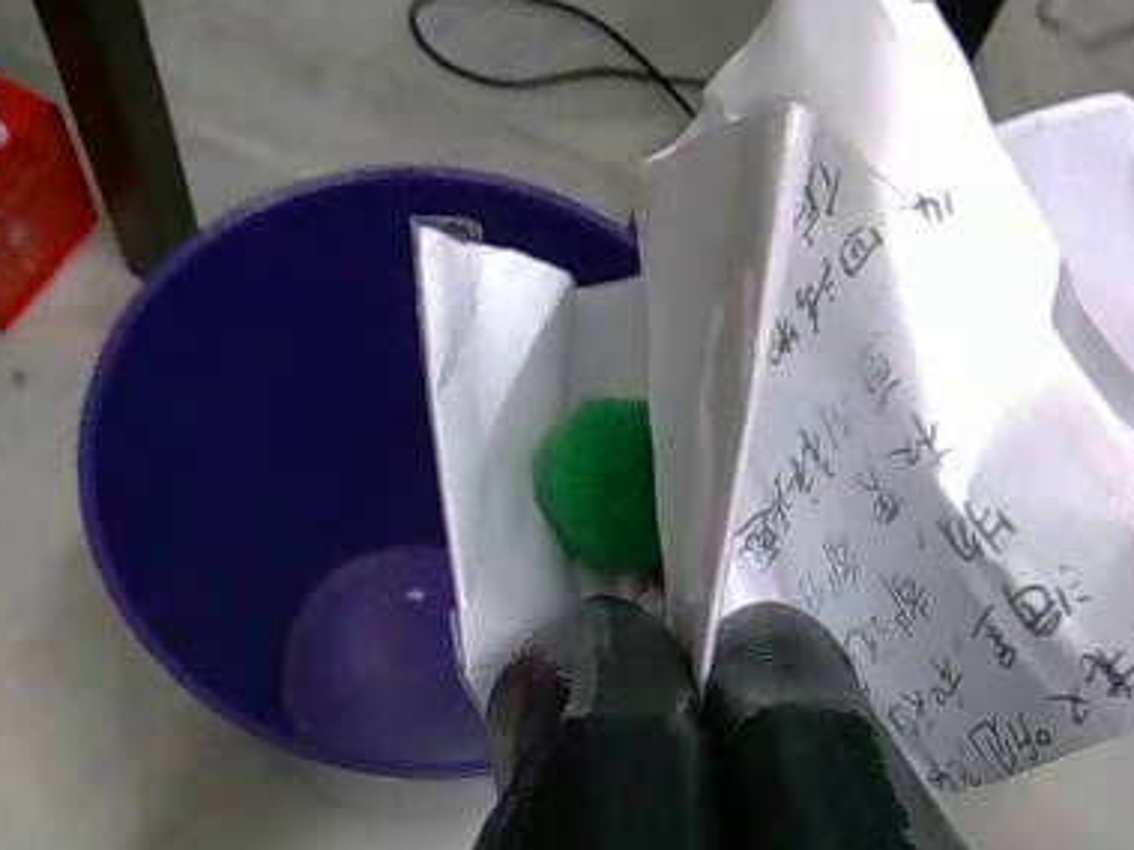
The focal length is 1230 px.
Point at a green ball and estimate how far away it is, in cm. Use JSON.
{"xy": [596, 459], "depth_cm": 12.1}
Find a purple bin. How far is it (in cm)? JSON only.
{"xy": [330, 585], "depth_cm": 77.5}
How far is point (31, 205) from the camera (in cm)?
80.9
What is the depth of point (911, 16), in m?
0.11
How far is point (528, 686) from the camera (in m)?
0.09
